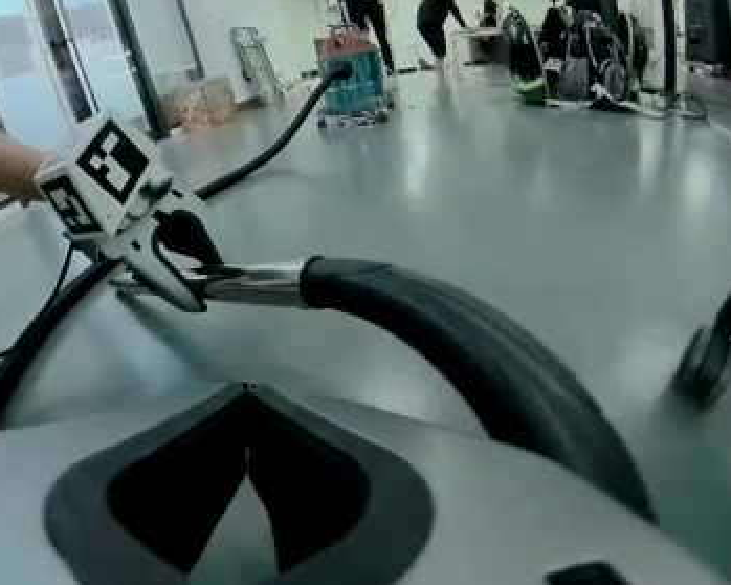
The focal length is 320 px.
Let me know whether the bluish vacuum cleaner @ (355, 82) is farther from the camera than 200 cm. no
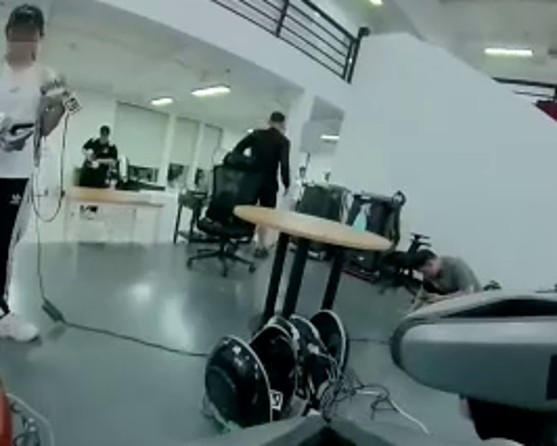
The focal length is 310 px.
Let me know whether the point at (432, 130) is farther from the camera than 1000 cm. no
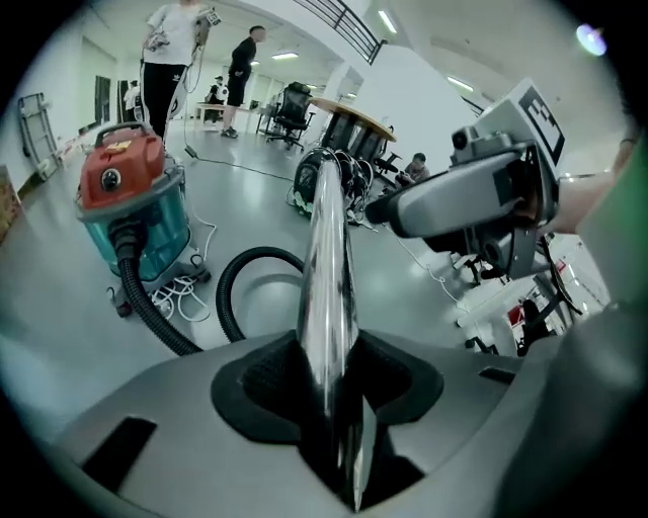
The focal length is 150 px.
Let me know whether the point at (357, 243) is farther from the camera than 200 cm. no
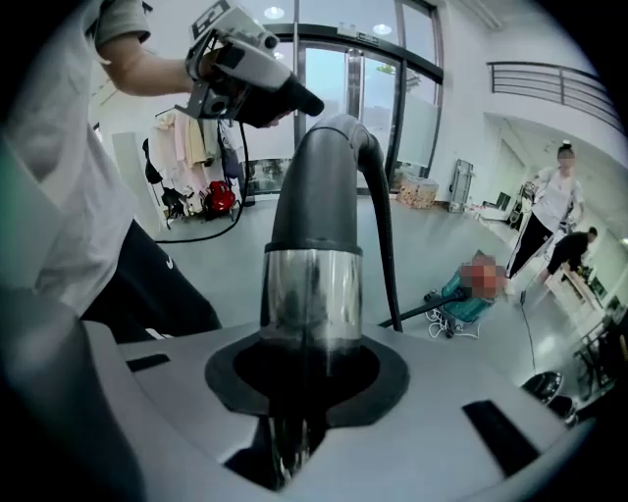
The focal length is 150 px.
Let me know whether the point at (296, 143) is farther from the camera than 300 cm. no
